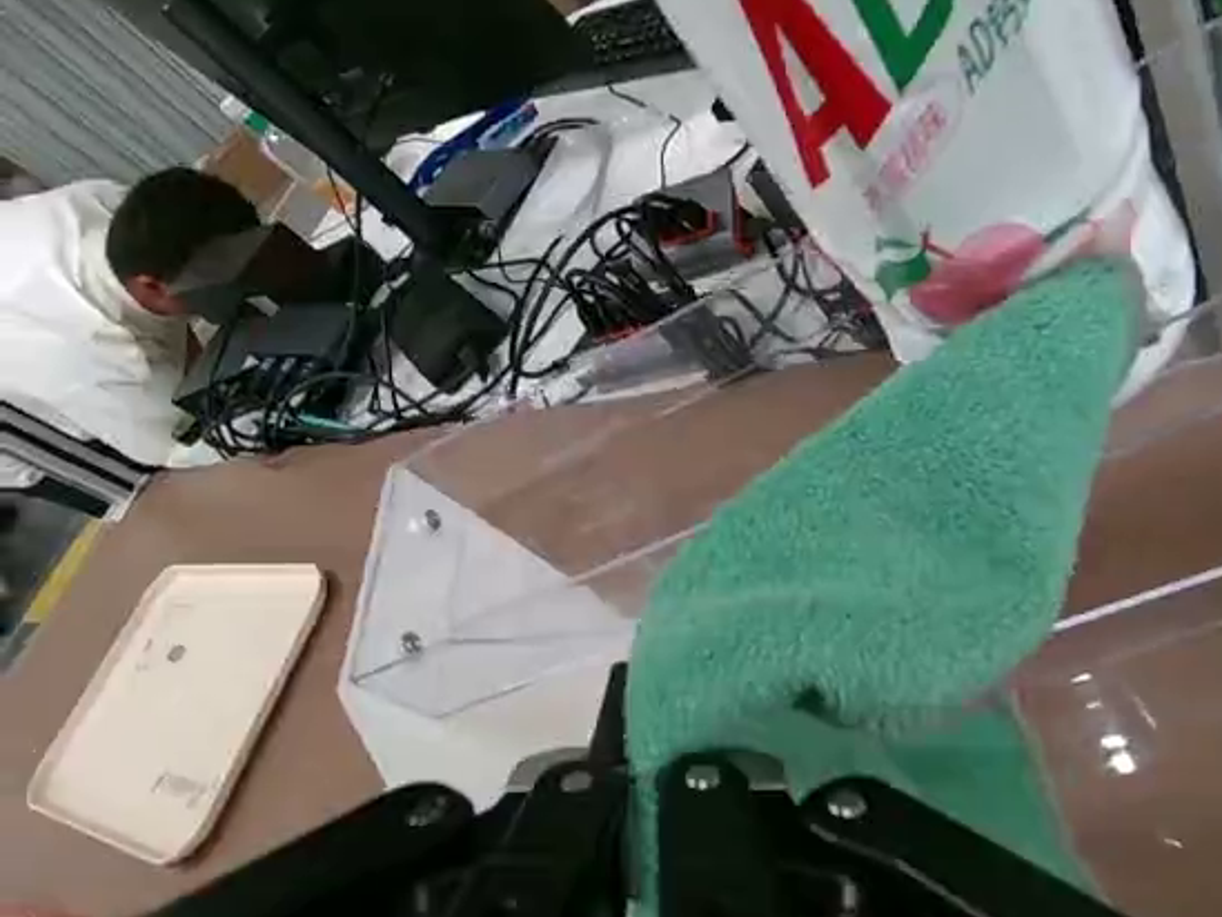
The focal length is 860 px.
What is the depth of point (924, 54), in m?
0.12
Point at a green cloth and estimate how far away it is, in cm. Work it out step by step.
Location: (833, 630)
Edges: (676, 559), (1061, 596)
Size in the image = sqrt((1061 - 676)^2 + (596 - 559)^2) = 387 px
Physical size: about 6.3 cm
Depth = focal length * physical size / size in the image = 860 * 6.3 / 387 = 14.0 cm
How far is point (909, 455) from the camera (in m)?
0.14
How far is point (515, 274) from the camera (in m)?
0.81
